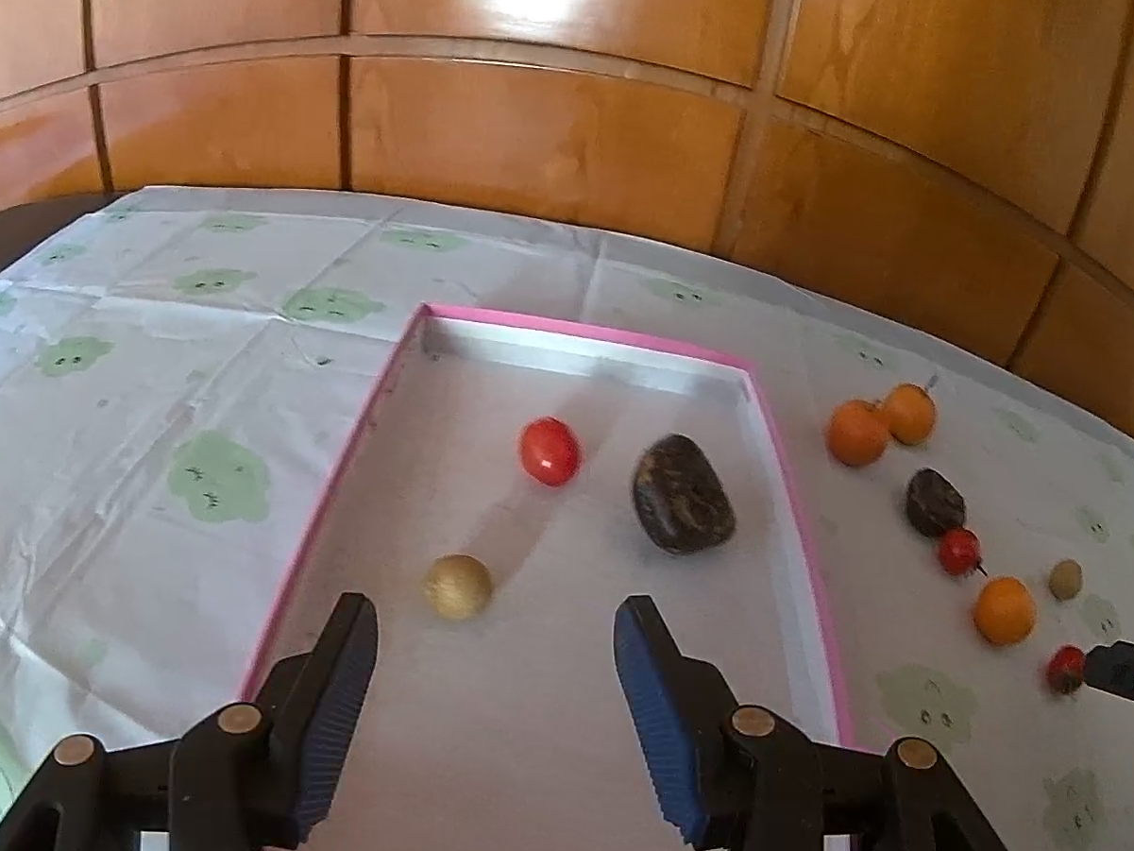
Prompt: If the dark wrinkled fruit at <684, 509> tows the small tan fruit at <458, 586> behind it, which way is the pair heading in the image, left or right?
Response: right

Prompt: If the dark wrinkled fruit at <684, 509> were pushed toward the right edge of the photo, would it get horizontally farther from the small tan fruit at <458, 586>?
Response: yes

Prompt: Zoomed in at the bottom of this image and scrolling up, which of the red tomato at <547, 445> or the small tan fruit at <458, 586> comes into view first?
Response: the small tan fruit

